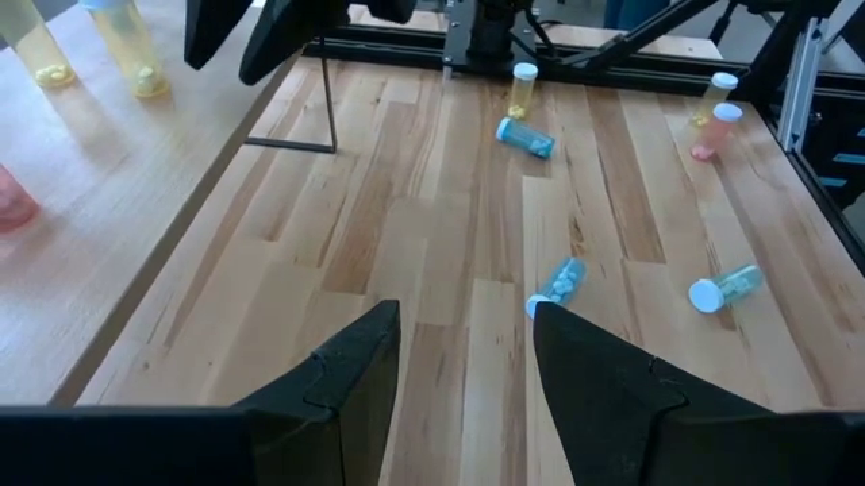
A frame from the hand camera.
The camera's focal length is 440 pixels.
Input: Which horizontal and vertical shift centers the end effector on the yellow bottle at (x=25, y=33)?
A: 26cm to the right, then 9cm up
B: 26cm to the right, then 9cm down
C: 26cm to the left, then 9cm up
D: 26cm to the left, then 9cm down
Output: C
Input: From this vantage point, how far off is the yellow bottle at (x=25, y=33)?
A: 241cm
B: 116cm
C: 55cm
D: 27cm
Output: D
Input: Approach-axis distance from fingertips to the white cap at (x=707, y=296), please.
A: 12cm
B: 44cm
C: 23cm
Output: C
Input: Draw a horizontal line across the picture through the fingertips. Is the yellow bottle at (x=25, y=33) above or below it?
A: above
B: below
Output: A
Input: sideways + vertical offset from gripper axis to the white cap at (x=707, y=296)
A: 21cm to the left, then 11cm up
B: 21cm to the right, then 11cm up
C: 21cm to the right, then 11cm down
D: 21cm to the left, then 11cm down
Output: C
